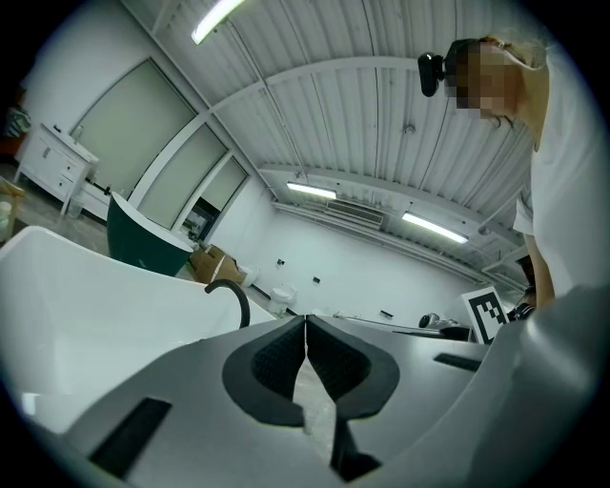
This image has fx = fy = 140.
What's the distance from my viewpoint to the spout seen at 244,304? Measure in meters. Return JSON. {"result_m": 0.351}
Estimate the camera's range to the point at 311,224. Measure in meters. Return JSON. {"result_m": 4.045}
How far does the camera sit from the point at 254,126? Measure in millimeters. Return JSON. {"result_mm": 2189}
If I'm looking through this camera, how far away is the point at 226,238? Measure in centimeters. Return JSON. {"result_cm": 340.5}
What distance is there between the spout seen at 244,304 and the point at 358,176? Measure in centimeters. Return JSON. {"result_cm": 251.9}
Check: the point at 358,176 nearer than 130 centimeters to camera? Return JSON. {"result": false}
